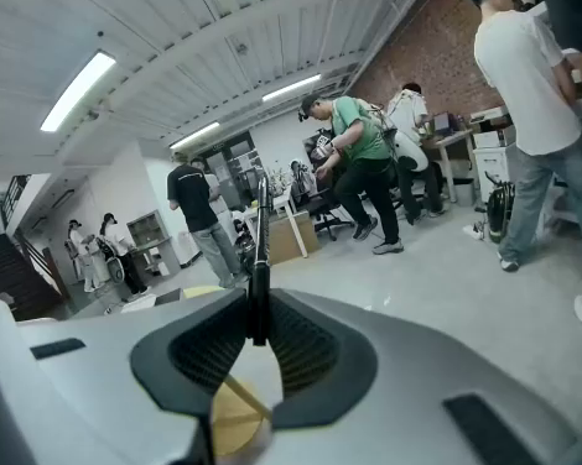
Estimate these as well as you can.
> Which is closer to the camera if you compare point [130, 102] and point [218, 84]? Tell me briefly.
It looks like point [130, 102] is nearer.
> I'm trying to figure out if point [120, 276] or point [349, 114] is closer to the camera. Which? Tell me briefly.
Point [349, 114].
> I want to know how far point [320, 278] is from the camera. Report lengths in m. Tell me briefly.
Close to 1.81 meters.
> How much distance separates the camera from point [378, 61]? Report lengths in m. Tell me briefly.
Point [378, 61] sits about 2.51 meters away.
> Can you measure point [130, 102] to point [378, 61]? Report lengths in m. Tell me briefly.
4.35 meters or so.
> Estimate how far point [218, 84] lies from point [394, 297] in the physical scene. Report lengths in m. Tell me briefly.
The distance is about 3.70 meters.
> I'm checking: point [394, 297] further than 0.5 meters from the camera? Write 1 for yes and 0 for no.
1
